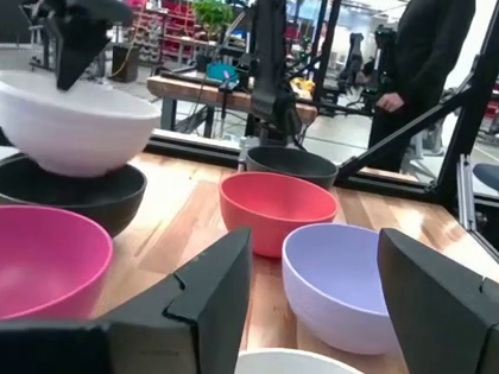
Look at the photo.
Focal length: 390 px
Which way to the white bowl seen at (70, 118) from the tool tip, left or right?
left
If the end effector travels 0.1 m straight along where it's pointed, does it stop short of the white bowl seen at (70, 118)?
yes
